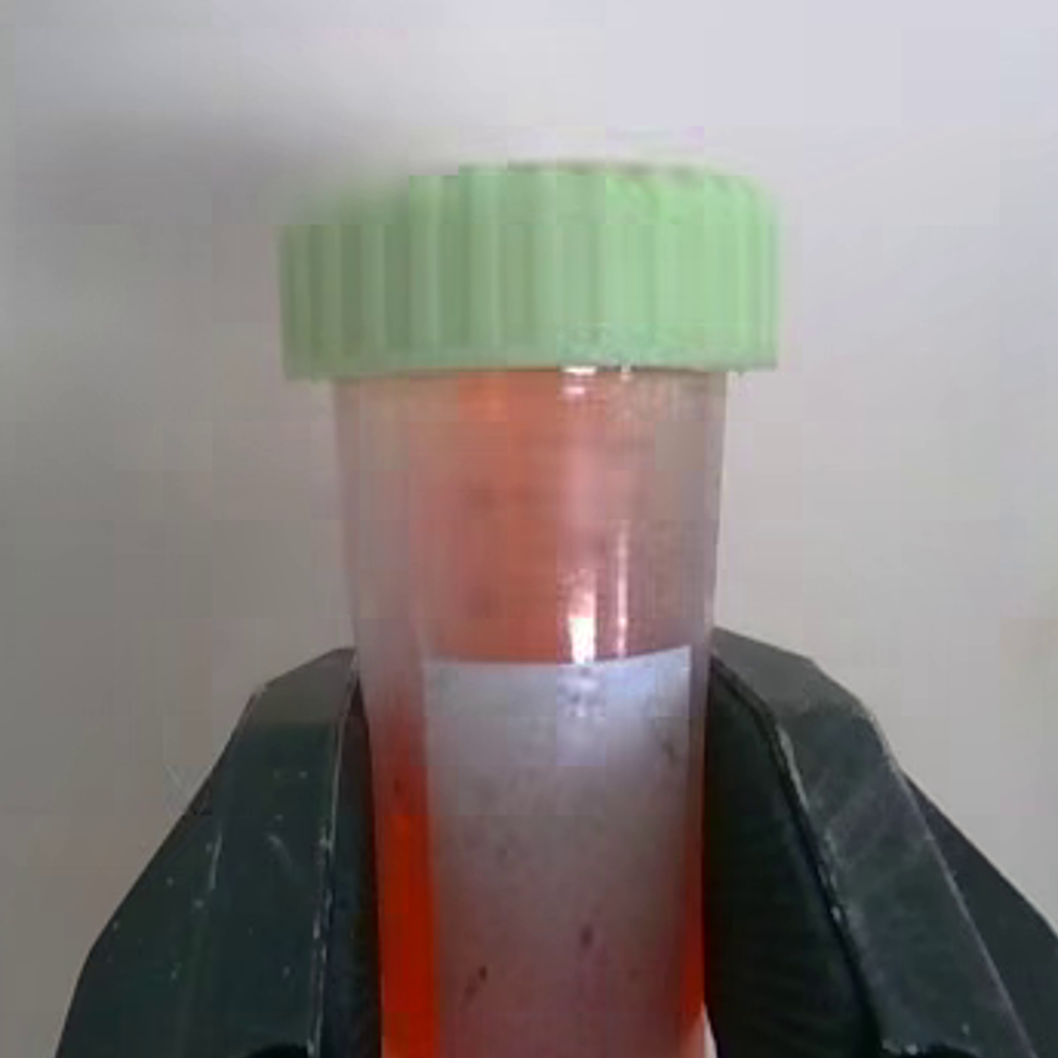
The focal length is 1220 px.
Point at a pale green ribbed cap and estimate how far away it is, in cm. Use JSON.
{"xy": [527, 262], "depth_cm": 7.0}
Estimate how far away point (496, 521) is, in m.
0.074
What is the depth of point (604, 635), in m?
0.076
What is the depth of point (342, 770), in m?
0.076
